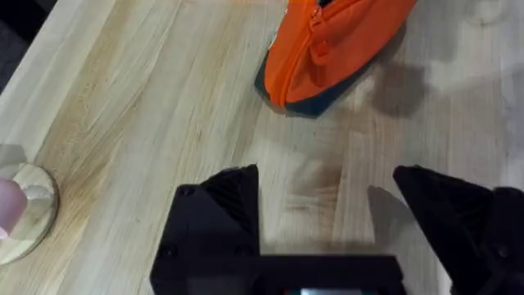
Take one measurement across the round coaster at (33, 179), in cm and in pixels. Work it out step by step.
Physical size ~ 8.9 cm
Edge pixels: (29, 164), (29, 251)
Size in pixels = 251 - 164 = 87 px
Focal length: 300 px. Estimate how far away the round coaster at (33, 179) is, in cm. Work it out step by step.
Distance = focal length * physical size / size in pixels = 300 * 8.9 / 87 = 30.7 cm
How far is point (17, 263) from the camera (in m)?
0.28
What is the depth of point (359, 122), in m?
0.29
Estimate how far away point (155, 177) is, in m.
0.30
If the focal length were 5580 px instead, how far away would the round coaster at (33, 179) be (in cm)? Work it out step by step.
Distance = focal length * physical size / size in pixels = 5580 * 8.9 / 87 = 570.8 cm
